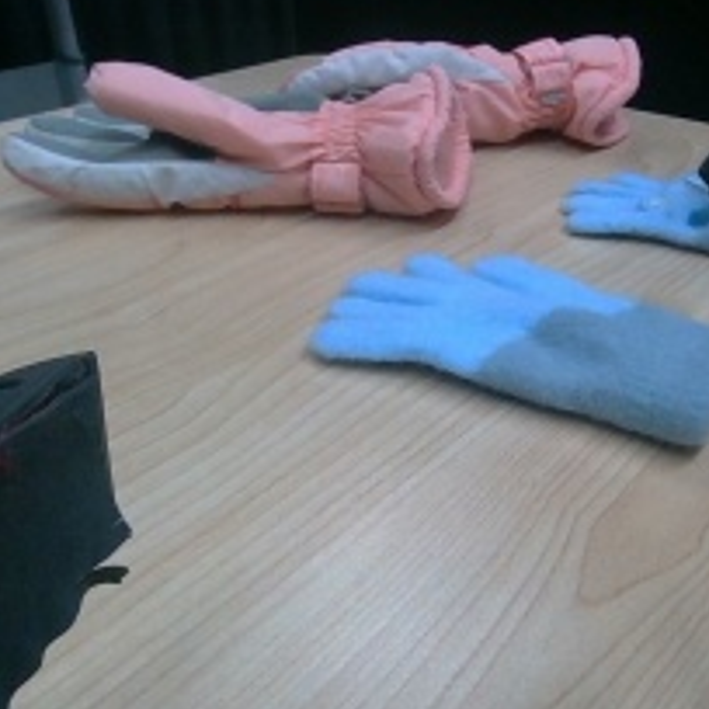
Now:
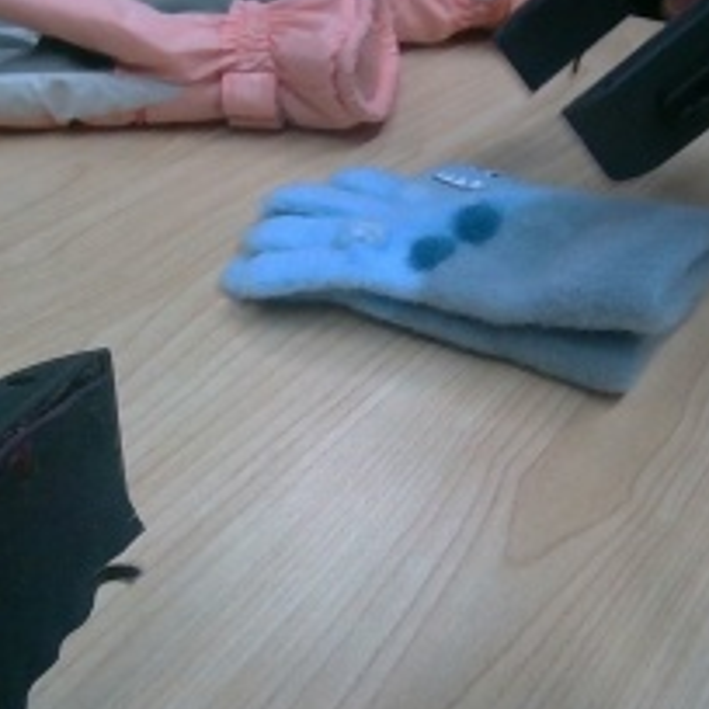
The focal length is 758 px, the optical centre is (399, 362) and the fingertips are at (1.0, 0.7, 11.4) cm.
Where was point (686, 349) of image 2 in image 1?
out of view
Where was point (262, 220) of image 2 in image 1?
[347, 289]
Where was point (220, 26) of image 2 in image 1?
[311, 122]
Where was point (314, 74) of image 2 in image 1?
[396, 164]
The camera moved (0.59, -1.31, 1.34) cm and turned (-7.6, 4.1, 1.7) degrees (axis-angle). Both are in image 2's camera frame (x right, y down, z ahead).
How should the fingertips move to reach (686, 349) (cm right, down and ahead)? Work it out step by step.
Same point in image 1: out of view, so can't triangulate
Depth by eye ≈ 21.1 cm
Right of the camera = (x − centre x) × depth ÷ focal length = (686 − 399) × 21.1 ÷ 758 = 8.0 cm
Down from the camera = (y − centre y) × depth ÷ focal length = (349 − 362) × 21.1 ÷ 758 = -0.4 cm
Offset = (right, down, depth) − fingertips = (8.0, -0.4, 21.1) − (1.0, 0.7, 11.4) = (7.0, -1.1, 9.7) cm
Between the fingers? no
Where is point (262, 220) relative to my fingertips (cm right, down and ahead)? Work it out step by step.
Same point in image 1: (347, 289)
Lens distortion: small
Without the rotation = (347, 289) rotated by (7.6, -4.1, -1.7) degrees = (287, 187)
Shift in y = 187 − 220 = -33 px
Pixels from centre = 187 − 362 = -175 px
Depth = (focal length × move down − pixels from centre × move ahead) ÷ shift = (758 × (-1.31) − (-175) × 1.34) ÷ (-33) = (-992.98 − (-234.5)) ÷ (-33) = -758.48 ÷ (-33) = 23.0 cm
Right of the camera = (x − centre x) × depth ÷ focal length = (262 − 399) × 23.0 ÷ 758 = -4.2 cm
Down from the camera = (y − centre y) × depth ÷ focal length = (220 − 362) × 23.0 ÷ 758 = -4.3 cm
Offset = (right, down, depth) − fingertips = (-4.2, -4.3, 23.0) − (1.0, 0.7, 11.4) = (-5.2, -5.0, 11.6) cm
Between the fingers? no
